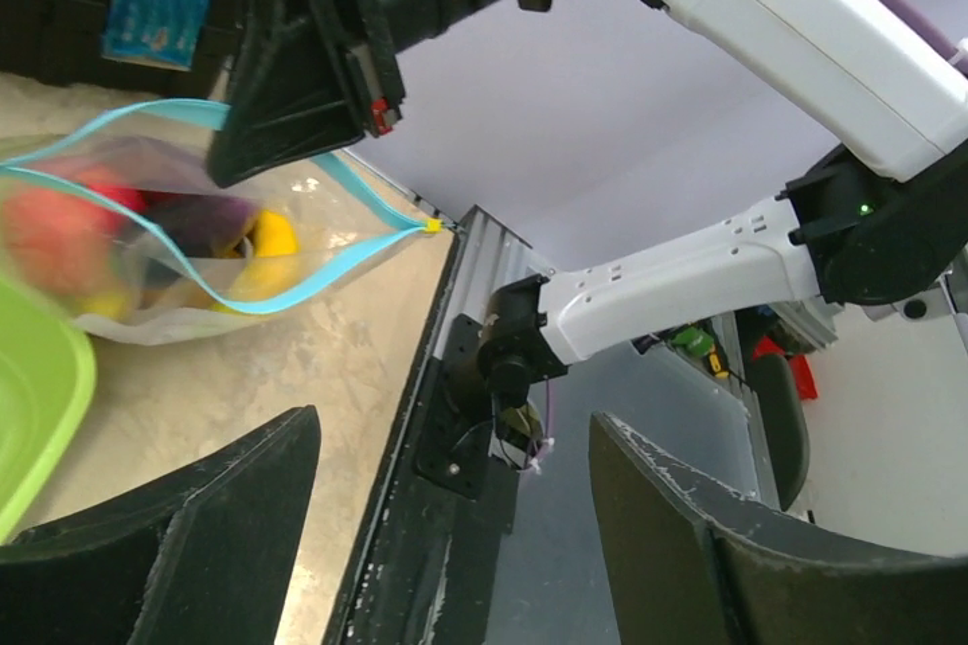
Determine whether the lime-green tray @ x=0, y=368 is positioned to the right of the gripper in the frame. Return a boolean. False
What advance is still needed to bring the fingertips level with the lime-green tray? 0.132 m or so.
